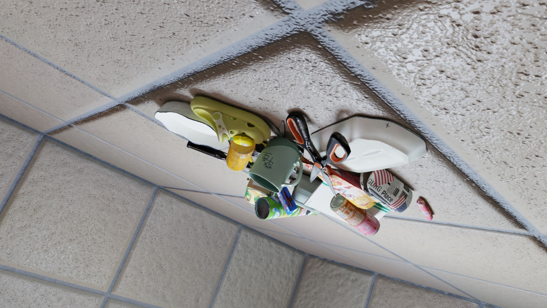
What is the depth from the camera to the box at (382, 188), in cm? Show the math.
Edge pixels: (361, 173), (408, 206)
Actual size across the line of sight ≈ 13.2 cm
Apparent size = √((408 − 361)² + (206 − 173)²) = 57 px
Focal length ≈ 390 px
Depth = focal length × actual size ÷ apparent size = 390 × 13.2 ÷ 57 = 90.3 cm
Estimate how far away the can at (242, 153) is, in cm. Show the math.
Edge pixels: (244, 135), (235, 171)
Actual size across the line of sight ≈ 9.0 cm
Apparent size = √((244 − 235)² + (171 − 135)²) = 37 px
Depth = focal length × actual size ÷ apparent size = 390 × 9.0 ÷ 37 = 94.9 cm
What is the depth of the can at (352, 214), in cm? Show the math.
Edge pixels: (332, 197), (377, 232)
Actual size across the line of sight ≈ 15.1 cm
Apparent size = √((377 − 332)² + (232 − 197)²) = 57 px
Depth = focal length × actual size ÷ apparent size = 390 × 15.1 ÷ 57 = 103.3 cm
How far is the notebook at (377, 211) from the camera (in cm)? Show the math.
Edge pixels: (312, 193), (380, 219)
Actual size across the line of sight ≈ 19.8 cm
Apparent size = √((380 − 312)² + (219 − 193)²) = 73 px
Depth = focal length × actual size ÷ apparent size = 390 × 19.8 ÷ 73 = 105.8 cm
